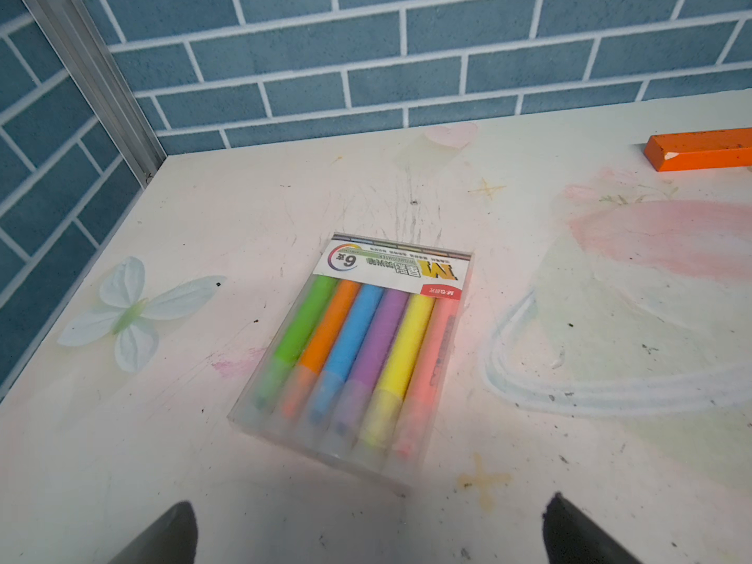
To bring the jaws onto the orange block at (742,146) vertically in the wrist view, the gripper should travel 66 millimeters up.
The fingertips would draw level with the orange block at (742,146) after a forward move of 220 millimeters.
Lining my fingers up with the orange block at (742,146) takes a sideways move of 276 millimeters to the right.
